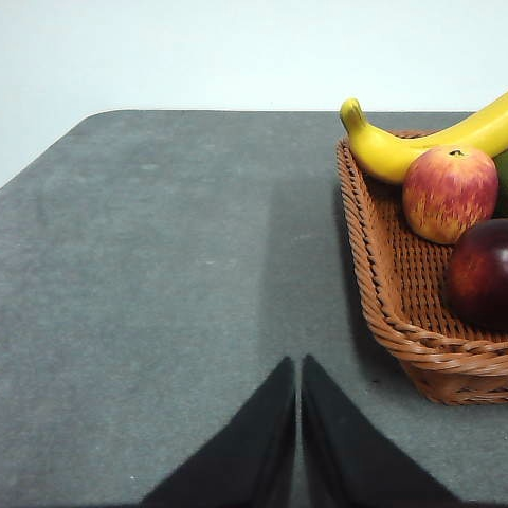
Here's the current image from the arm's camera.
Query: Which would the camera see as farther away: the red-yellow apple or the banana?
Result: banana
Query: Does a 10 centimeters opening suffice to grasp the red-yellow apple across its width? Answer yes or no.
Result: Yes
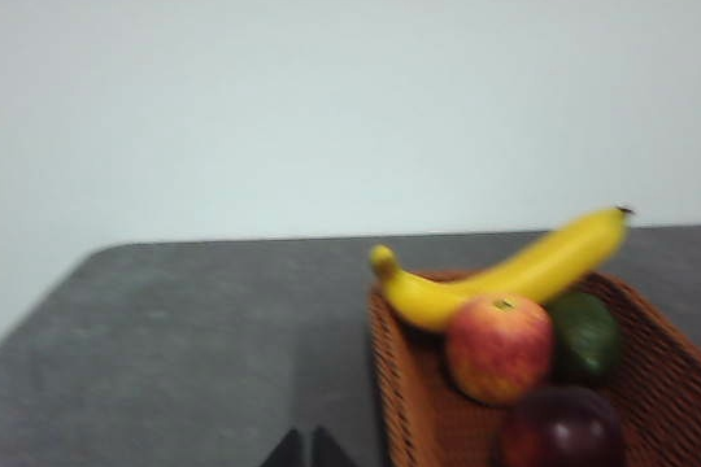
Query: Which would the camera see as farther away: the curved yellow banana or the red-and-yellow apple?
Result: curved yellow banana
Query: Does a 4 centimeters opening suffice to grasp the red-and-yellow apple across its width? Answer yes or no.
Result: No
